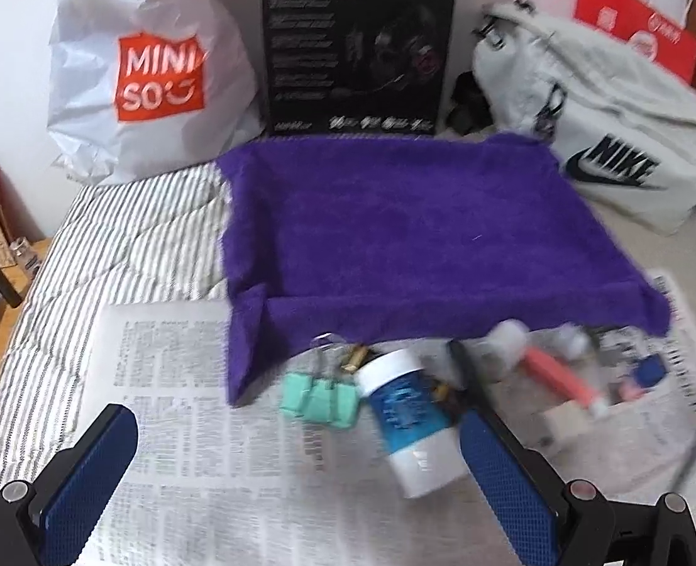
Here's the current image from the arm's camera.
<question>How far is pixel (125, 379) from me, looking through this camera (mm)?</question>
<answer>roughly 216 mm</answer>
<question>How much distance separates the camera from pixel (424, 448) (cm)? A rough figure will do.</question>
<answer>roughly 17 cm</answer>
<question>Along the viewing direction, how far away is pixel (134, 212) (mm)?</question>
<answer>roughly 334 mm</answer>
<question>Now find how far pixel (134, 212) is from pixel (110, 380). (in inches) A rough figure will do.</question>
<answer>roughly 7 in</answer>
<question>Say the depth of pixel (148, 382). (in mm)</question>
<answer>roughly 217 mm</answer>
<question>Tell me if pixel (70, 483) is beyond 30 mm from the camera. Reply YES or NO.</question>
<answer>YES</answer>
